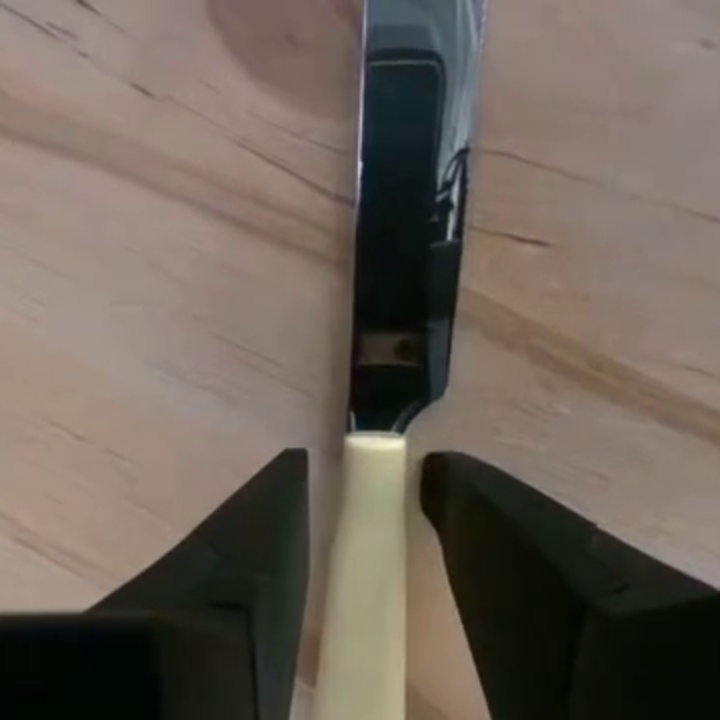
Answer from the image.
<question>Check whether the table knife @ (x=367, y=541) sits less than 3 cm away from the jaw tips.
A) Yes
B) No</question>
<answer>A)</answer>
